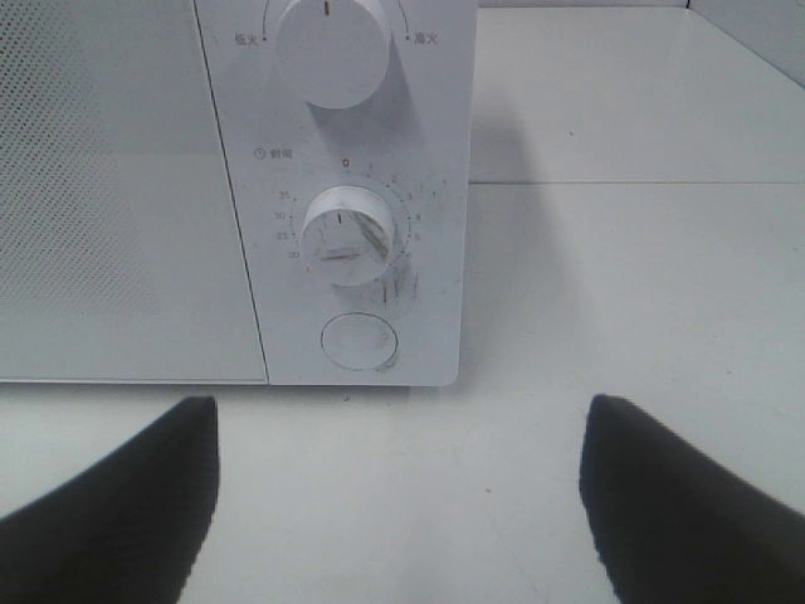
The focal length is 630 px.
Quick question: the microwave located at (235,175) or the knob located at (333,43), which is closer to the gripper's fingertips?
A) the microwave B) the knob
B)
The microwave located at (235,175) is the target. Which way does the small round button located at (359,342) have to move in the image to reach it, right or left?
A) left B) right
A)
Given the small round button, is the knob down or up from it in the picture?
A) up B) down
A)
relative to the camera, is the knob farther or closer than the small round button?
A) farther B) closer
B)
